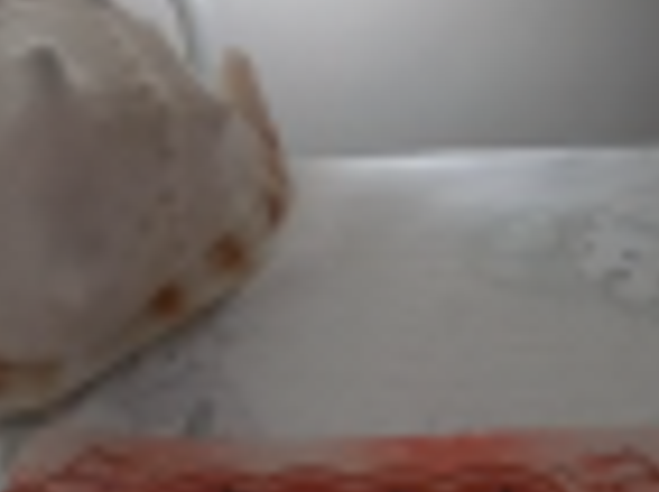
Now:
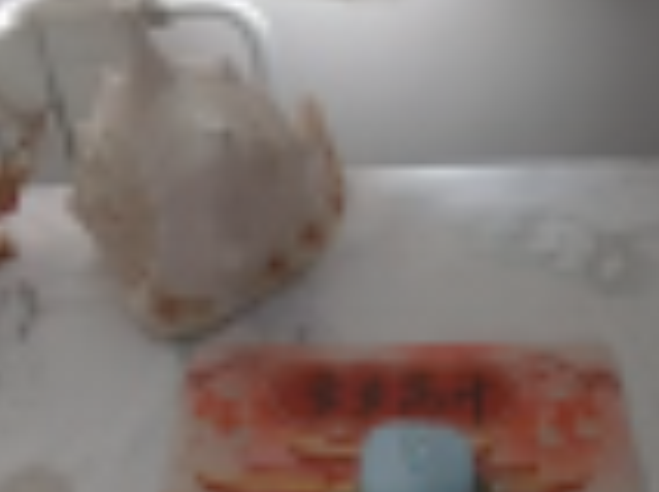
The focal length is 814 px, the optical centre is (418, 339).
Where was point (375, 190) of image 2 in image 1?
[337, 186]
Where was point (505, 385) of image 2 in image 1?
out of view
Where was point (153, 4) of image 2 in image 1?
out of view
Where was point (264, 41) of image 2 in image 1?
[193, 0]
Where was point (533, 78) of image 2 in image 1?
[557, 51]
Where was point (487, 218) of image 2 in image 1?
[508, 223]
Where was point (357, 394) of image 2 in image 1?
out of view
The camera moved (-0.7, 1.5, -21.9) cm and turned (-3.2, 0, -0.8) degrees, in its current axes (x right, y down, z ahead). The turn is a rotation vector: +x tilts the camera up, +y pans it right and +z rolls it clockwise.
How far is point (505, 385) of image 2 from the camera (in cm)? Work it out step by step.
Match in image 1: out of view, so can't triangulate
Depth by eye ≈ 48.1 cm
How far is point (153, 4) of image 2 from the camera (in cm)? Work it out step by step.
Match in image 1: out of view, so can't triangulate
Depth by eye ≈ 70.4 cm
